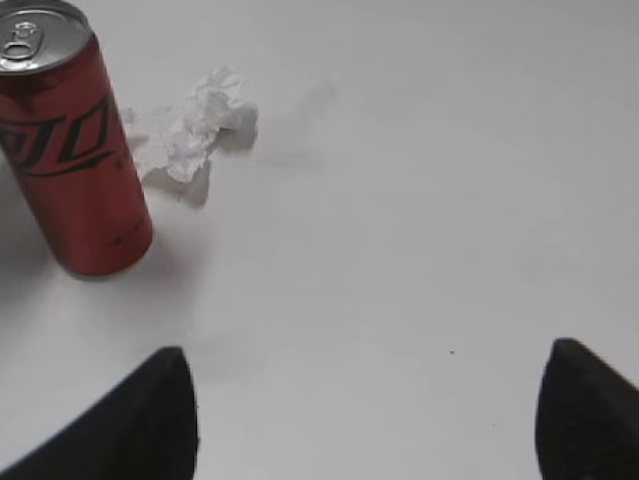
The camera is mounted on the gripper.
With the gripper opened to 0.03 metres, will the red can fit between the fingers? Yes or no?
no
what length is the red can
0.144 metres
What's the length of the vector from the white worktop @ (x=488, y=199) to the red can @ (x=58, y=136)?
0.253 metres
